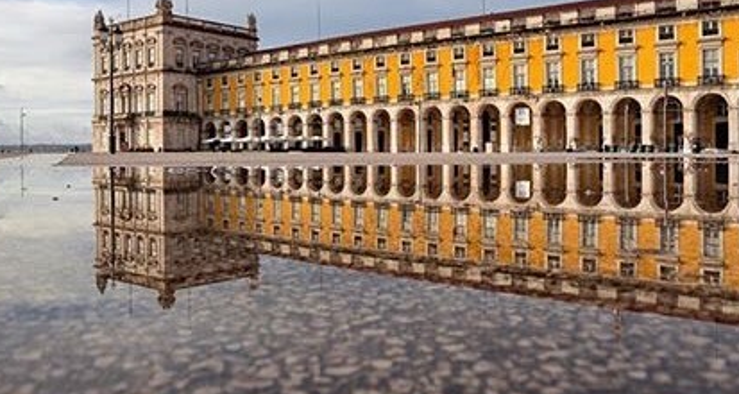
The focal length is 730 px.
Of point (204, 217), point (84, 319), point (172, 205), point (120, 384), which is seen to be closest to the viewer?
point (120, 384)

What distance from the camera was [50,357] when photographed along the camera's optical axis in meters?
3.66

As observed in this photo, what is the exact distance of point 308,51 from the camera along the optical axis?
60.2 m

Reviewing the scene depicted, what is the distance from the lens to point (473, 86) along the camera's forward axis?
1956 inches

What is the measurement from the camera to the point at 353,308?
4.62 metres

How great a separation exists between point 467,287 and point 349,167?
2140 centimetres

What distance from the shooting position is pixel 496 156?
136ft

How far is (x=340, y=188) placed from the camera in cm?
1509

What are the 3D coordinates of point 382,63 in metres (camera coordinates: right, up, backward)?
(0.96, 10.15, -54.65)

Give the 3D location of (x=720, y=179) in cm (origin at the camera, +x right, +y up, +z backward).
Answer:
(843, 42, -1729)

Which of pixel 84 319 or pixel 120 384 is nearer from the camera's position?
pixel 120 384

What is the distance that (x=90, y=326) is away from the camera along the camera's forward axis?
4.23 metres

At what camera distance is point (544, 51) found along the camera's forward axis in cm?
4585

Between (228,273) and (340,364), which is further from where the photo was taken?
(228,273)

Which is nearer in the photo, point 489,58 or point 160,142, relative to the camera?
point 489,58

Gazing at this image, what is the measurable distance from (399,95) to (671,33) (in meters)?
20.0

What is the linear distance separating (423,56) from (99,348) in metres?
49.6

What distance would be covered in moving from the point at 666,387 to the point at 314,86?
190ft

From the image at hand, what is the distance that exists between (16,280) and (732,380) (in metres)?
4.85

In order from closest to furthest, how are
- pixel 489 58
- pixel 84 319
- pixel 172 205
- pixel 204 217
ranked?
pixel 84 319, pixel 204 217, pixel 172 205, pixel 489 58

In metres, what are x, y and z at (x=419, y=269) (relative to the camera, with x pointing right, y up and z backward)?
(0.41, -0.59, -6.04)

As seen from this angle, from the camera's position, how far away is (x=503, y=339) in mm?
3885

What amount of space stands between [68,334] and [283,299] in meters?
1.35
